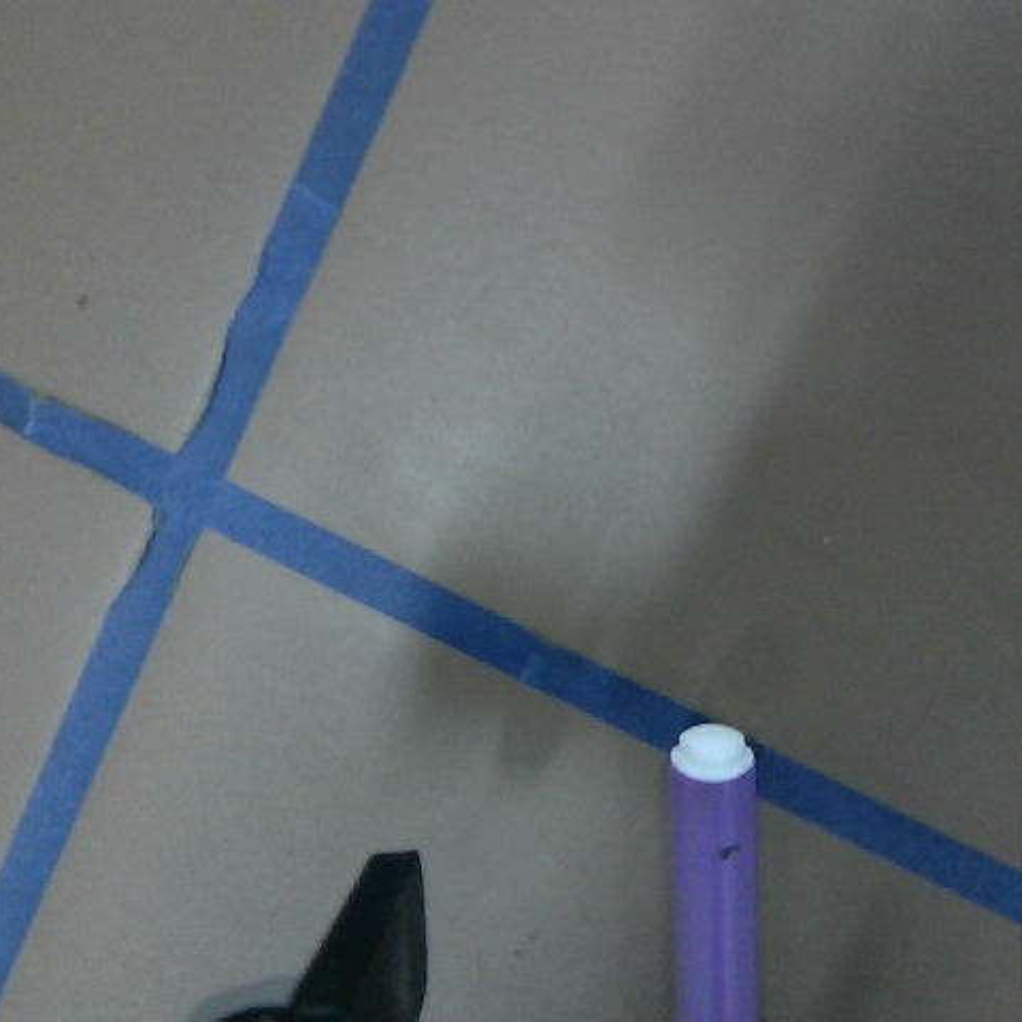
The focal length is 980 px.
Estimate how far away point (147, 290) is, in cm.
17.7
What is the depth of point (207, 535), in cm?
18.5
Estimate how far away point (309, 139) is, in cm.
17.2
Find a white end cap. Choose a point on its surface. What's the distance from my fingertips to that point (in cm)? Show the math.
Where the fingertips would meet: at (718, 868), depth ≈ 16.0 cm
White end cap: at (710, 754), depth ≈ 18.2 cm
Ahead = object depth − fingertip depth = 18.2 − 16.0 = 2.2 cm
Right of the fingertips ≈ 0.0 cm
Down from the fingertips ≈ -1.3 cm
Total distance = √(ahead² + right² + down²) = √(2.2² + 0.0² + (-1.3)²) = 2.6 cm
